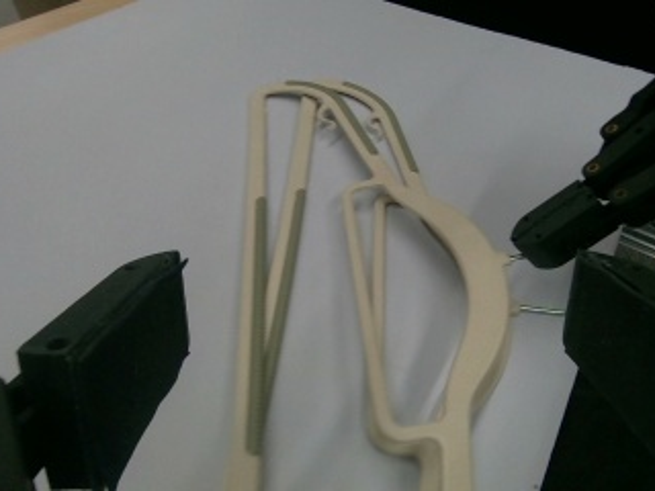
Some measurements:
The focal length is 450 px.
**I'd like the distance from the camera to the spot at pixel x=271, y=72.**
0.378 m

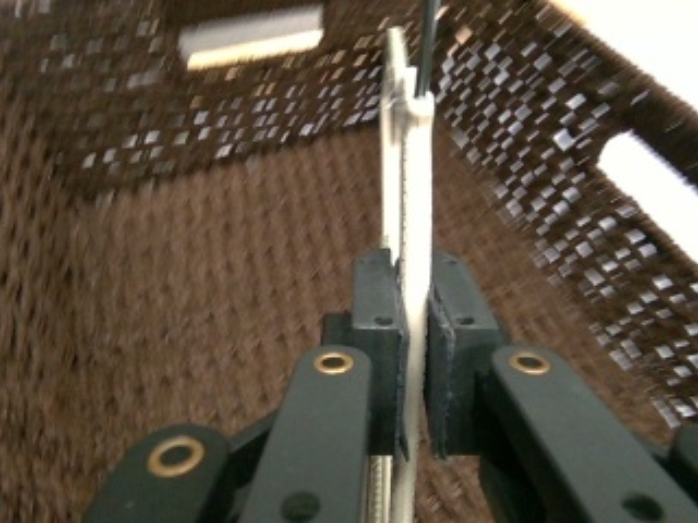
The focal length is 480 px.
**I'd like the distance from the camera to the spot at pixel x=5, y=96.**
0.211 m

